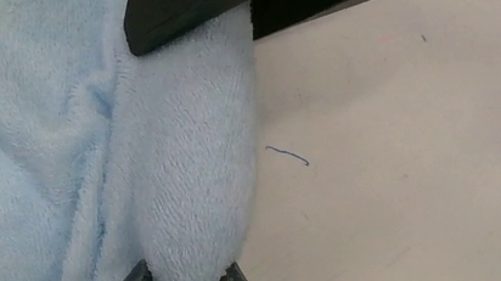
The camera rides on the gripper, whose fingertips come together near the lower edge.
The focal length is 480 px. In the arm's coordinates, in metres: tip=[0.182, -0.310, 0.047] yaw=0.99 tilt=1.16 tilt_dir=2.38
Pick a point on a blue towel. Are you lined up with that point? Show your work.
Blue towel: at (10, 159)
Spot straight below the gripper: (177, 274)
Offset right in the picture ≈ -0.052 m
Offset up in the picture ≈ 0.035 m
Picture right, in the arm's axes = (cos(yaw), sin(yaw)) = (cos(0.99), sin(0.99)) = (0.549, 0.836)
Picture up, in the arm's axes = (-sin(yaw), cos(yaw)) = (-0.836, 0.549)
Move = offset right × picture right + offset up × picture up = -0.052 × (0.549, 0.836) + 0.035 × (-0.836, 0.549) = (-0.058, -0.024) m
Goal = tip + move = (0.182, -0.310) + (-0.058, -0.024) = (0.124, -0.334) m
Length of the move = √((-0.058)² + (-0.024)²) = 0.063 m
Lined up (within 0.02 m)? 0.063 ≥ 0.02, so no
